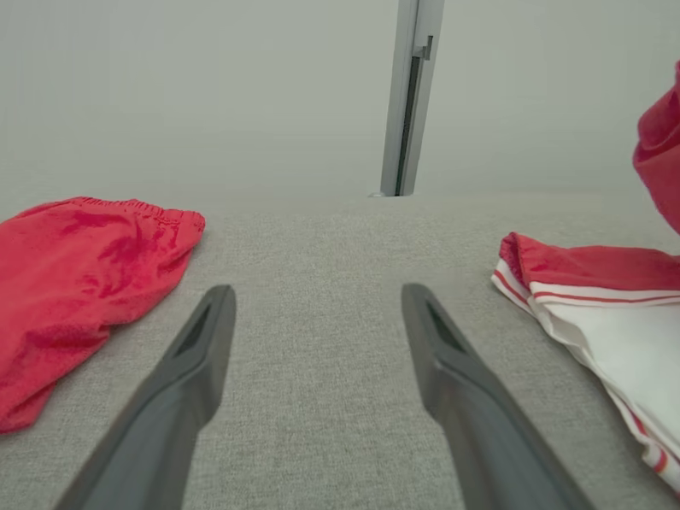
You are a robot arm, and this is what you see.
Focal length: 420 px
- What's the camera-distance offset of the spot at [170, 102] beyond the spot at [419, 471]? Give it in m. Return JSON.
- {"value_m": 0.472}
- I want to know how far the spot at [125, 204] is from the camera. Give it in m. Return JSON.
- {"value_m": 0.337}
- Camera distance of the spot at [311, 133]? Give it in m. Return JSON.
- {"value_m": 0.713}
